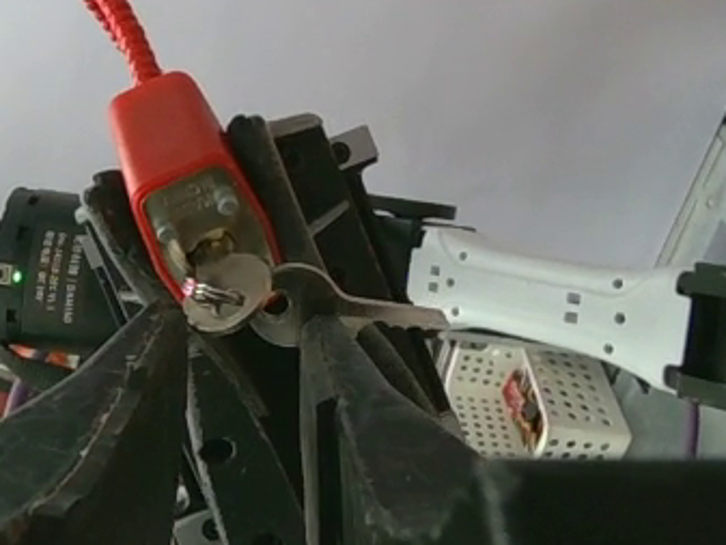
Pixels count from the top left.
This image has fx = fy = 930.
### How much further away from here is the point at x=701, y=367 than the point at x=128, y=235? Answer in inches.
12.0 inches

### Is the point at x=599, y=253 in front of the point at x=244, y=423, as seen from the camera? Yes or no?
no

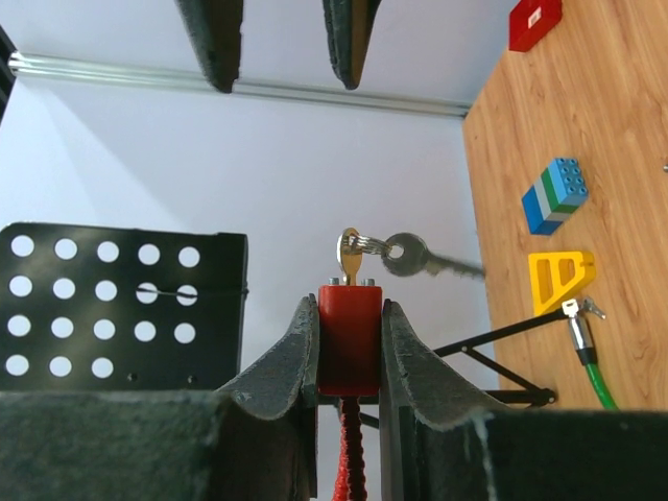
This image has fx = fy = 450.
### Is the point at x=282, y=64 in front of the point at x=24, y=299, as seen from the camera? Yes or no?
no

